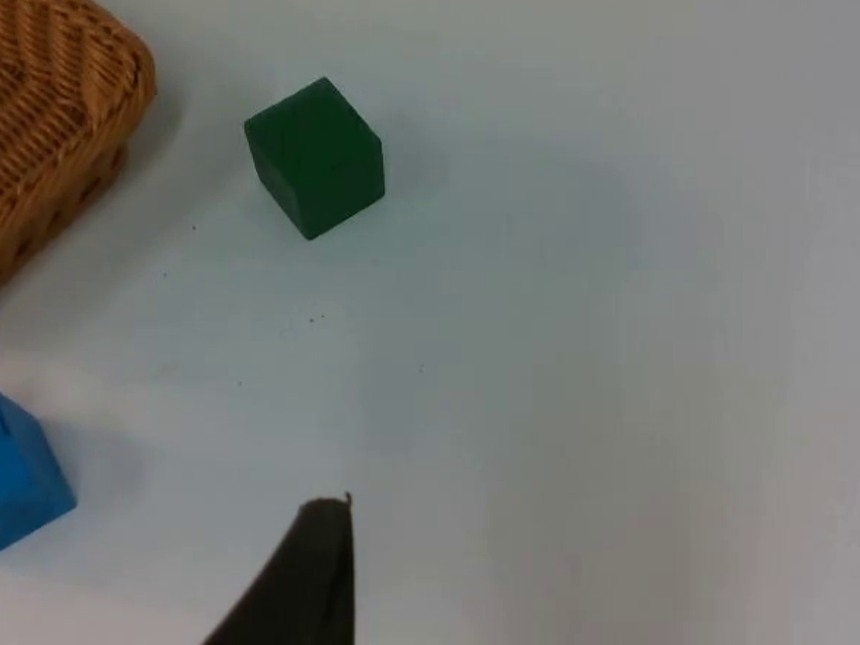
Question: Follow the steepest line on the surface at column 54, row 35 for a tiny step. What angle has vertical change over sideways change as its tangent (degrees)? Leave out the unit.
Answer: 73

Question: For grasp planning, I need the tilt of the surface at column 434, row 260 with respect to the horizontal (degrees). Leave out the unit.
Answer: 0

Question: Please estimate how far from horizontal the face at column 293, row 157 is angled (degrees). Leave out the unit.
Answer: 3

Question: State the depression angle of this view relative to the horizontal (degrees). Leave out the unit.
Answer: 65

